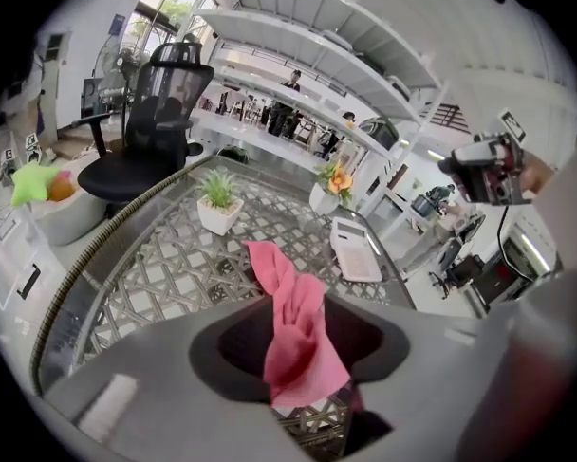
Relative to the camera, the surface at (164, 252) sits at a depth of 6.3 in.
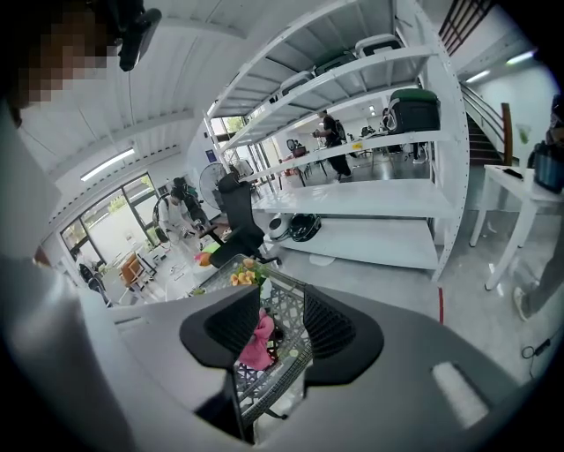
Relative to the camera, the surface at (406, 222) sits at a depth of 42.1 in.
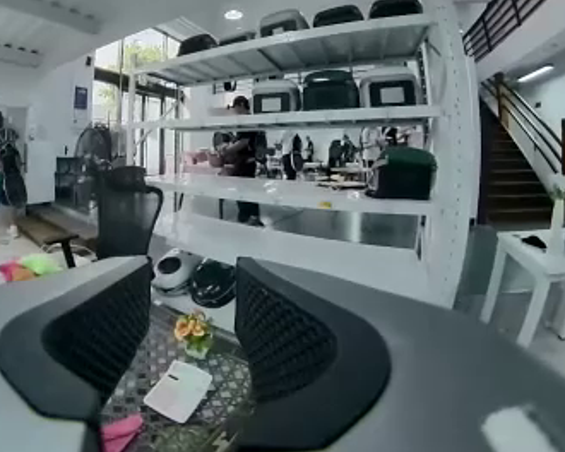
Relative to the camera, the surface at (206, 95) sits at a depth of 256.8 in.
